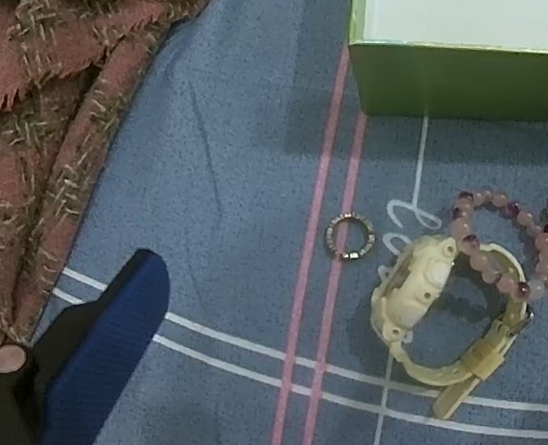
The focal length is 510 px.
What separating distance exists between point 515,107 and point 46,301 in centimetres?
26.5

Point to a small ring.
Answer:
[349,237]

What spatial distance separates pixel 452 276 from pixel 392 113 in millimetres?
84

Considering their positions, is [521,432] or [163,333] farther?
[163,333]

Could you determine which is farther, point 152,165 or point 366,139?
point 152,165

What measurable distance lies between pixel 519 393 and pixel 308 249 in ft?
0.393

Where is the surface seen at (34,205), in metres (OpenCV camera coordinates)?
(-0.129, -0.003, 0.254)

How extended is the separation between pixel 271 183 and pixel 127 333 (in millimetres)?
156

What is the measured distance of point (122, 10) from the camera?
25.5 cm

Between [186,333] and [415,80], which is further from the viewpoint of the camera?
[186,333]

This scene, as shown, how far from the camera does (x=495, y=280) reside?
186mm

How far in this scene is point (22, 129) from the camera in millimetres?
245

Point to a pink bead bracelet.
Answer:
(486, 244)

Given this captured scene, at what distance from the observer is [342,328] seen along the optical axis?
232 mm

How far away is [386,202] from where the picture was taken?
236 millimetres

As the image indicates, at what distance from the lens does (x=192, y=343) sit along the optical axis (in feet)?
0.812

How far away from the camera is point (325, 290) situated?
23.7 cm

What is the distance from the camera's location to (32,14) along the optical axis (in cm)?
22.4

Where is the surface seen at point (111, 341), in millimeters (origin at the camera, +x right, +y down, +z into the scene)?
(-33, 25, 98)

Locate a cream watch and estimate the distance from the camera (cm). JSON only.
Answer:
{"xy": [423, 293], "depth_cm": 18.6}
